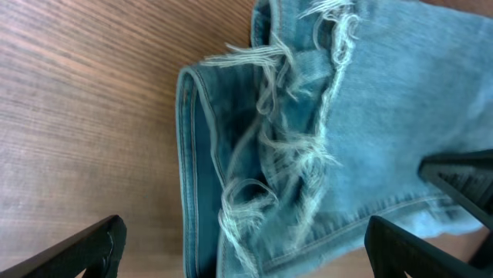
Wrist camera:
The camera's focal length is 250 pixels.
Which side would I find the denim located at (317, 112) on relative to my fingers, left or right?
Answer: Right
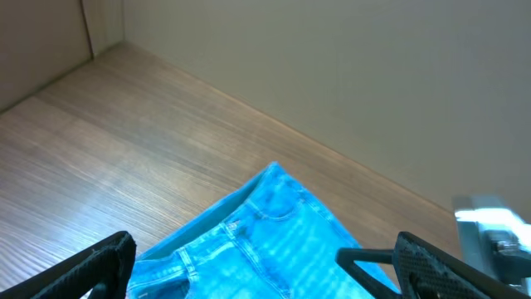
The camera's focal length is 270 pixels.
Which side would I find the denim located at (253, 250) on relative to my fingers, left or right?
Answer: Left
